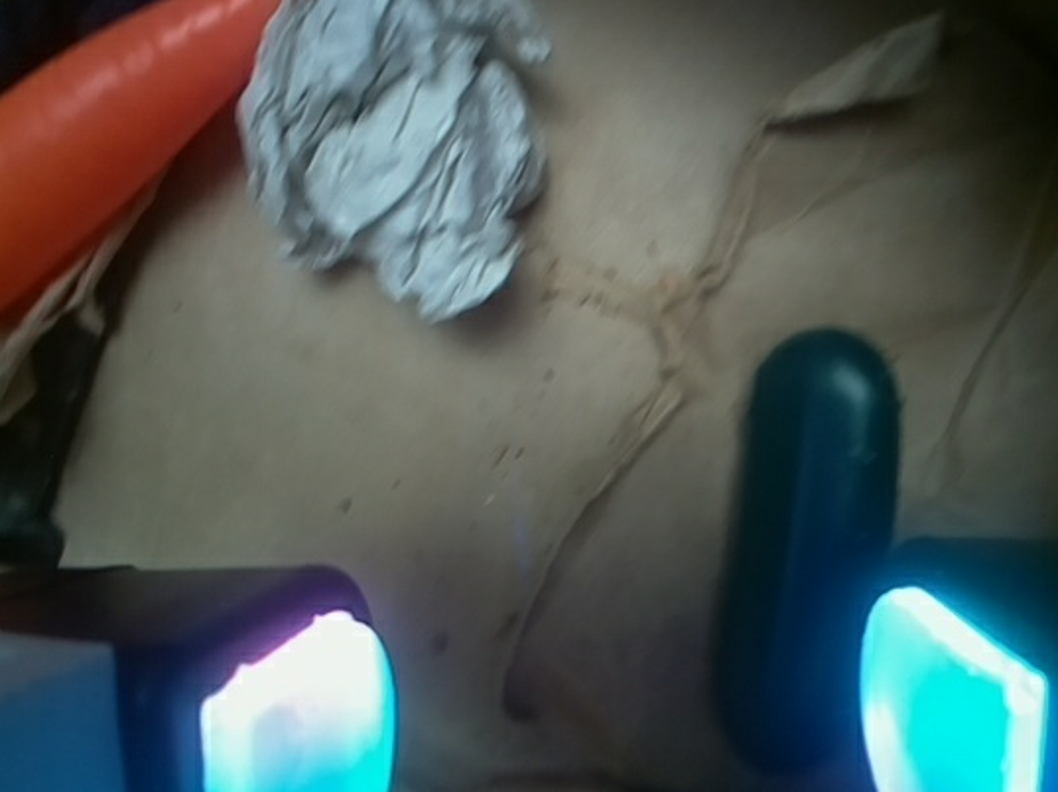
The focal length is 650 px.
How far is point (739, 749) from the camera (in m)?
0.133
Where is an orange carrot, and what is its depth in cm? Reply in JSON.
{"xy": [101, 117], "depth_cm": 11.3}
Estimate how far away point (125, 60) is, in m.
0.112
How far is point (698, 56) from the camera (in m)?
0.131
